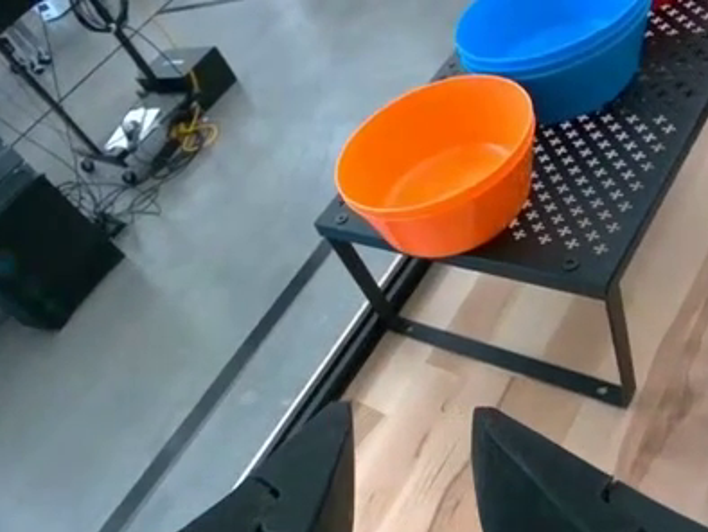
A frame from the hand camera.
What would you say the width of the orange bowl near (433, 169) is? In cm, please.

11.5 cm or so.

Tell me the distance from the viewpoint to the blue bowl near (516, 35). In cm, please.

The depth is 41.2 cm.

Depth of the orange bowl near (433, 169) from the viewer? In cm, please.

About 38.8 cm.

